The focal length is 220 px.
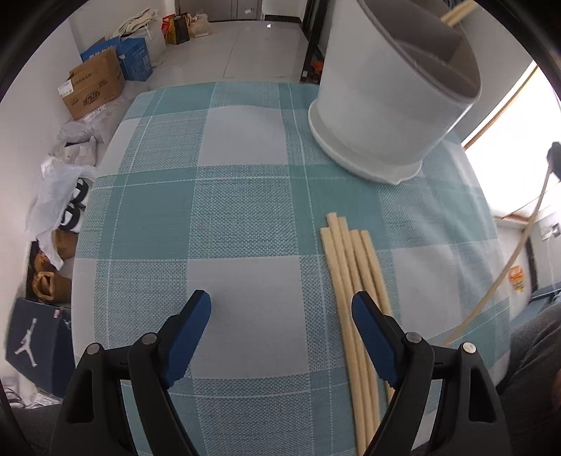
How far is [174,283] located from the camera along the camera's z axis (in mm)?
119

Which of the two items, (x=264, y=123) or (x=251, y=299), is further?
(x=264, y=123)

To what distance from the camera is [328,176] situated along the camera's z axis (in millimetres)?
160

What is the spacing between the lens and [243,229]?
137 mm

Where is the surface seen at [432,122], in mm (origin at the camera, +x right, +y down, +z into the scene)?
(92, -70, 91)

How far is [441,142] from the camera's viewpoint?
20.8cm

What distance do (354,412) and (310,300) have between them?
0.283 ft

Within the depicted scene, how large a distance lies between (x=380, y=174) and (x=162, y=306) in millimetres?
177

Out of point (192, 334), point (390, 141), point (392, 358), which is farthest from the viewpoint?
point (390, 141)

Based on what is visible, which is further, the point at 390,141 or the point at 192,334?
the point at 390,141

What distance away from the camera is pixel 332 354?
0.117m

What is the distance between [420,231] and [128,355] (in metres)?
0.206

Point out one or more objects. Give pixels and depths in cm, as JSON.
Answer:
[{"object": "loose chopsticks", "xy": [351, 281], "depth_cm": 13.3}]

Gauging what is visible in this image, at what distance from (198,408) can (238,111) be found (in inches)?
9.30

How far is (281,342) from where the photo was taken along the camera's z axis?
0.116 meters

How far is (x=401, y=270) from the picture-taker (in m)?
0.141

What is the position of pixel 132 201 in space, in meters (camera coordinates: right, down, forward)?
(-0.111, -0.029, 0.132)

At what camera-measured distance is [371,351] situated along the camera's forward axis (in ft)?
0.269
